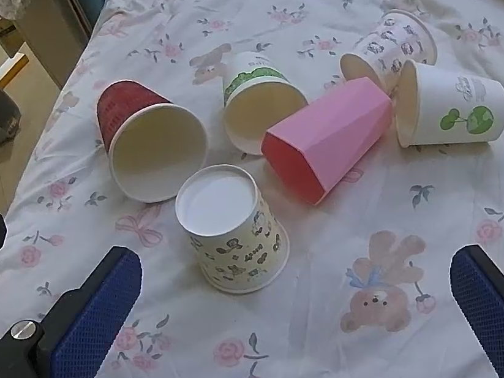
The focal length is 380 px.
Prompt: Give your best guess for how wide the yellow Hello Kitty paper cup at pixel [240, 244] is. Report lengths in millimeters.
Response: ~54 millimeters.

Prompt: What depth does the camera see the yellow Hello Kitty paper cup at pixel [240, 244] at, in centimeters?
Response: ~21.9 centimeters.

